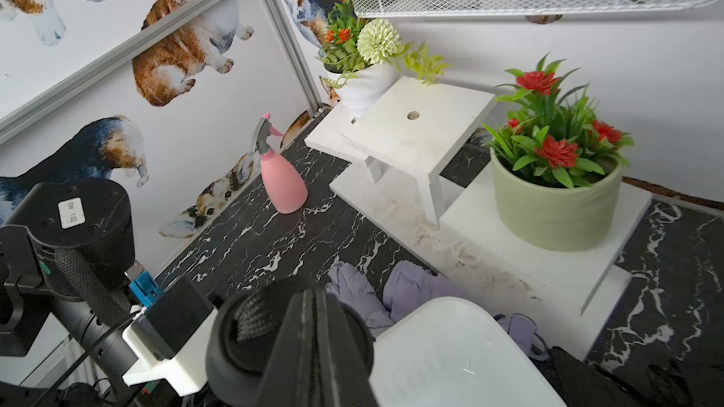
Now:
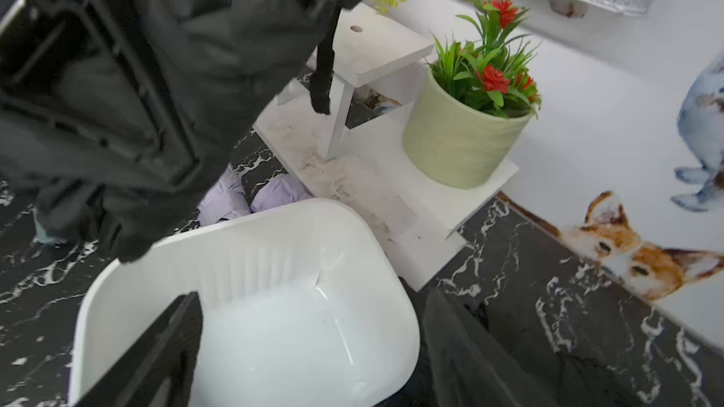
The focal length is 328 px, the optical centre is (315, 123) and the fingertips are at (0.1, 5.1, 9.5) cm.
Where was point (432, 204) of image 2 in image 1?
[558, 270]
